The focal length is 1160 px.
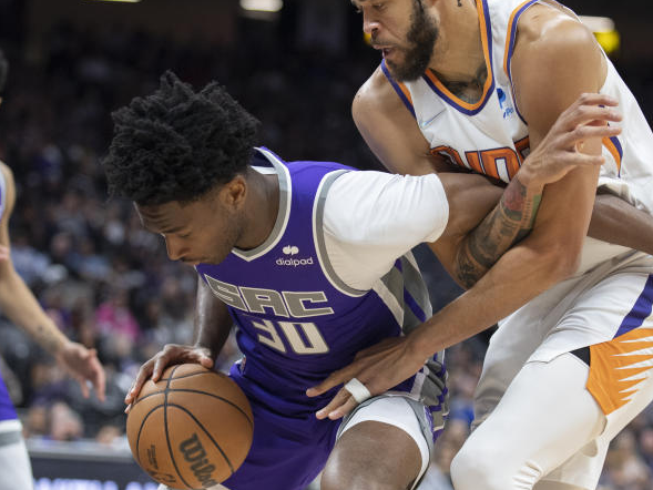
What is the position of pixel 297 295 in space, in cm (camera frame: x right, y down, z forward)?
(-8, 14, 312)

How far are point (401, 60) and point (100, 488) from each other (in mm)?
5820

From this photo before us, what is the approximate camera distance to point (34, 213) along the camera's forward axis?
13.2 metres

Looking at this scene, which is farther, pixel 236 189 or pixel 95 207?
pixel 95 207

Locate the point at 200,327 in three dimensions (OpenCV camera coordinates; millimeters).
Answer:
(-396, 259, 3630)

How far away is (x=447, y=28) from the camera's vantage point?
3.27m

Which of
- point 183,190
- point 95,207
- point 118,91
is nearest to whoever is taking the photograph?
point 183,190

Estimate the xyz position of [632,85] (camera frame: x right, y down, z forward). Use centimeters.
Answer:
(558, -290, 2112)

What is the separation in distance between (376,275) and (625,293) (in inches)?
28.3

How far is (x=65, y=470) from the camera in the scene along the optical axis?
8.25m

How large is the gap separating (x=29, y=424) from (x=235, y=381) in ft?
18.8

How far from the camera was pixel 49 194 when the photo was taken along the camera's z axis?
1390 cm

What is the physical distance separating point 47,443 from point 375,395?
5.69 metres

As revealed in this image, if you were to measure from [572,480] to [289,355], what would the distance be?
0.89 metres

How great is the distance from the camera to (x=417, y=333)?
313 cm

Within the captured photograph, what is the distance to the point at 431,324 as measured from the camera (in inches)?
122

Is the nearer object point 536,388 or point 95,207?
point 536,388

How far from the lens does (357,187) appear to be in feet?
10.1

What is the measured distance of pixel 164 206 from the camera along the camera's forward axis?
2903 millimetres

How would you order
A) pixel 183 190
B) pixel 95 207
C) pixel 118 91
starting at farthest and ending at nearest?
pixel 118 91, pixel 95 207, pixel 183 190

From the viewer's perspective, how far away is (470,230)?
3.18 meters

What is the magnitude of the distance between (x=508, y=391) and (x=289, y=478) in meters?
0.74

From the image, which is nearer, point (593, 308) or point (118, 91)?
point (593, 308)
